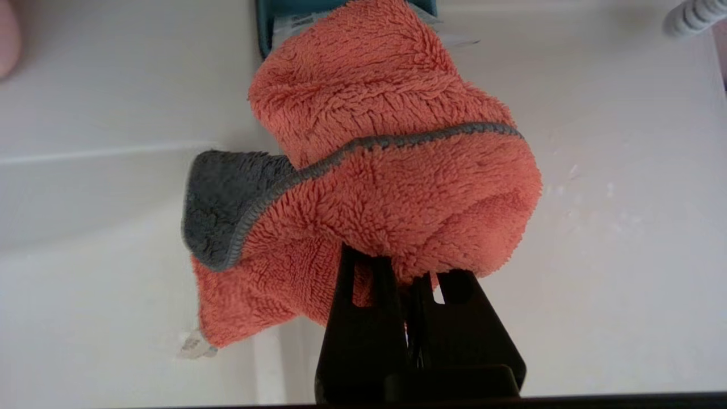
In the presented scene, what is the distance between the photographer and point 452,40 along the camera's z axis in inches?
9.37

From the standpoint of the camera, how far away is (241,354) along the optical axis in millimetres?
192

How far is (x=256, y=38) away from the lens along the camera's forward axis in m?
0.200

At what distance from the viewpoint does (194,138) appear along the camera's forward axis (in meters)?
0.188
